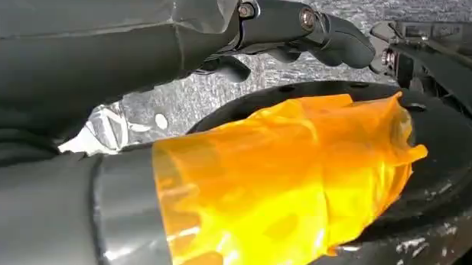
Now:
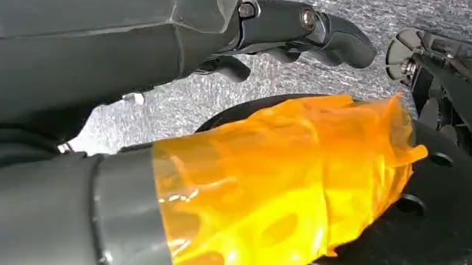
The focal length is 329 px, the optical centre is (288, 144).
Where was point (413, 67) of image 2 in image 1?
[392, 56]
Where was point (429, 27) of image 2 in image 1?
[399, 16]
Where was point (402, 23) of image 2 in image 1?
[373, 18]
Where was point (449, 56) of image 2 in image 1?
[424, 38]
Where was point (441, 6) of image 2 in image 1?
out of view
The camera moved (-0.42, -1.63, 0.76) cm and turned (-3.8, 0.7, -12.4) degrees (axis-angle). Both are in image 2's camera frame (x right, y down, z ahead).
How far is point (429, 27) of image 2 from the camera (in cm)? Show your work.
Same point in image 1: (399, 16)
Lens distortion: small
Without the rotation = (399, 16) rotated by (3.8, -0.7, 12.4) degrees = (425, 18)
Shift in y = 18 - 27 = -9 px, too small to triangulate
Estimated depth ≈ 57.9 cm
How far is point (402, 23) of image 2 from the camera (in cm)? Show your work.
Same point in image 1: (373, 18)
Lens distortion: small
Without the rotation = (373, 18) rotated by (3.8, -0.7, 12.4) degrees = (399, 15)
Shift in y = 15 - 23 = -8 px, too small to triangulate
Estimated depth ≈ 60.2 cm
